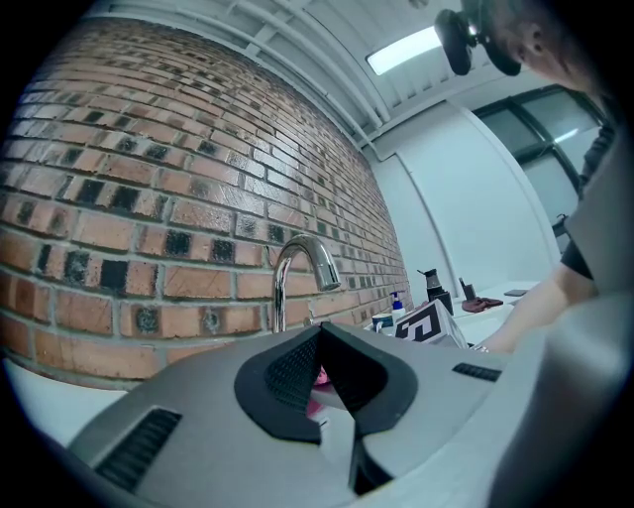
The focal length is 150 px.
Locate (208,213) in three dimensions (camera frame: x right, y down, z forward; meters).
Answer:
(-0.211, -0.073, 0.242)

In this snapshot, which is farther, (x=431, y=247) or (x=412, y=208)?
(x=412, y=208)

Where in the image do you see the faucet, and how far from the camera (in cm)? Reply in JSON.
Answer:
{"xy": [323, 263], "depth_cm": 14.0}

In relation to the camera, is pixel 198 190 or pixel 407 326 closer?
pixel 407 326

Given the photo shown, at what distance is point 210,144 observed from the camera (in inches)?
10.50

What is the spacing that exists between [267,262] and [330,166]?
0.66 meters

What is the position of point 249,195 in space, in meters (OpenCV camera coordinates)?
(-0.166, -0.133, 0.322)

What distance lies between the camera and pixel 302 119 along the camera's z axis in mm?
690

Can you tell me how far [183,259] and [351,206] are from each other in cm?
72.4

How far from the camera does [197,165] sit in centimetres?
23.8

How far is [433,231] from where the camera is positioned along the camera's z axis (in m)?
1.18

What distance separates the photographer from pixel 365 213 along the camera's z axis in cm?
88.4

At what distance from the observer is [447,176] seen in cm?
109.7

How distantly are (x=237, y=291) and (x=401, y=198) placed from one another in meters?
1.69

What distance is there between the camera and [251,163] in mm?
350

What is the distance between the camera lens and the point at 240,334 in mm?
226

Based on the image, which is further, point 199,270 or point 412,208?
point 412,208

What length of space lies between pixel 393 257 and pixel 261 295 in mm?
1088
